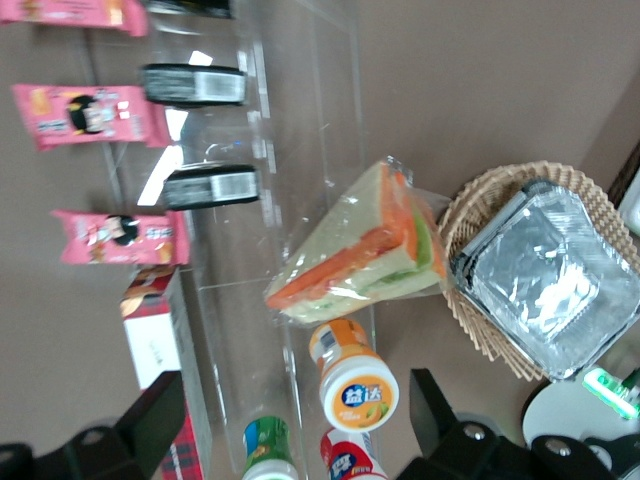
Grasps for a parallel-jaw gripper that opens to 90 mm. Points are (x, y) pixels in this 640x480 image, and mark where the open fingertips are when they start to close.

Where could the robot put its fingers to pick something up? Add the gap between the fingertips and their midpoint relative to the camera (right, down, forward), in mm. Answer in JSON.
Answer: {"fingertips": [[198, 55], [205, 122]], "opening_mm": 51, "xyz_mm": [-98, -120, 305]}

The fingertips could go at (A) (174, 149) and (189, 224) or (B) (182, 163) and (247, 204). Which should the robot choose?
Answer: A

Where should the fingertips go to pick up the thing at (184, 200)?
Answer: [[211, 153], [220, 214]]

